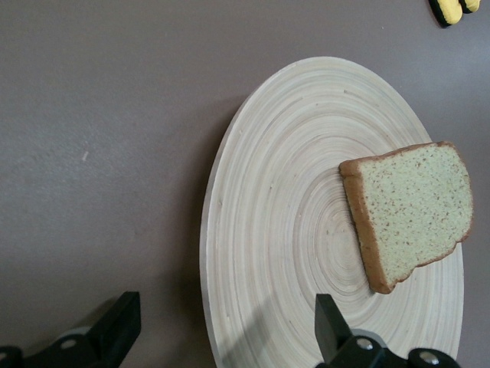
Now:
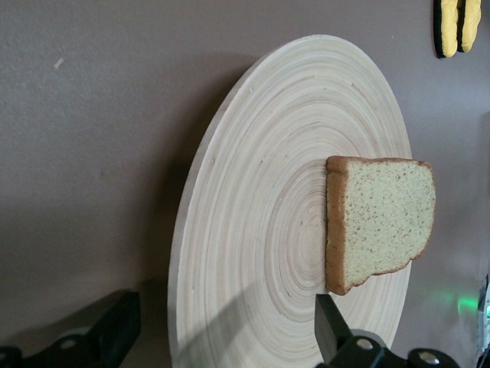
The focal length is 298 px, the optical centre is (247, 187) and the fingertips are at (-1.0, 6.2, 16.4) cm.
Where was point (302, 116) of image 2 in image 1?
[300, 135]
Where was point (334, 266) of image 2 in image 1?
[372, 266]
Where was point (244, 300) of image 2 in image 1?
[284, 317]
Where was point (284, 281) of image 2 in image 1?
[323, 291]
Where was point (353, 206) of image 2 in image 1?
[376, 204]
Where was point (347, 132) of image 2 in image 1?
[353, 135]
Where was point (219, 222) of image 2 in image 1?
[240, 253]
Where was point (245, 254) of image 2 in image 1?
[275, 275]
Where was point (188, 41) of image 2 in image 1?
[183, 103]
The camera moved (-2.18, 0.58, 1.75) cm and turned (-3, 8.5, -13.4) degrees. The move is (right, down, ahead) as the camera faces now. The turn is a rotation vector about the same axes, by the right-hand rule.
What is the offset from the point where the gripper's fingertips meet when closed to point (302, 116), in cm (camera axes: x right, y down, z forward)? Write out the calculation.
Match in image 1: (300, 135)
Lens distortion: small
Corrected for the turn = (300, 135) rotated by (3, -8.5, 13.4) degrees = (268, 128)
Disparity in x = 268 - 302 = -34 px
Pixels from centre = 268 - 247 = 21 px
Depth = (focal length * move right - pixels from centre * move ahead) / disparity = (298 * (-2.18) - 21 * 1.75) / (-34) = (-649.64 - 36.75) / (-34) = -686.39 / (-34) = 20.2 cm
Right of the camera = (x - centre x) * depth / focal length = (302 - 247) * 20.2 / 298 = 3.7 cm
Down from the camera = (y - centre y) * depth / focal length = (116 - 187) * 20.2 / 298 = -4.8 cm
From the fingertips = (right, down, depth) - fingertips = (3.7, -4.8, 20.2) - (-1.0, 6.2, 16.4) = (4.7, -11.0, 3.8) cm
Between the fingers? no
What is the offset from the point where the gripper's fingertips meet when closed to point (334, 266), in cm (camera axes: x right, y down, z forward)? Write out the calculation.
Match in image 1: (372, 266)
Lens distortion: small
Corrected for the turn = (372, 266) rotated by (3, -8.5, 13.4) degrees = (303, 267)
Disparity in x = 303 - 334 = -31 px
Pixels from centre = 303 - 247 = 56 px
Depth = (focal length * move right - pixels from centre * move ahead) / disparity = (298 * (-2.18) - 56 * 1.75) / (-31) = (-649.64 - 98) / (-31) = -747.64 / (-31) = 24.1 cm
Right of the camera = (x - centre x) * depth / focal length = (334 - 247) * 24.1 / 298 = 7.0 cm
Down from the camera = (y - centre y) * depth / focal length = (266 - 187) * 24.1 / 298 = 6.4 cm
From the fingertips = (right, down, depth) - fingertips = (7.0, 6.4, 24.1) - (-1.0, 6.2, 16.4) = (8.0, 0.2, 7.7) cm
Between the fingers? no
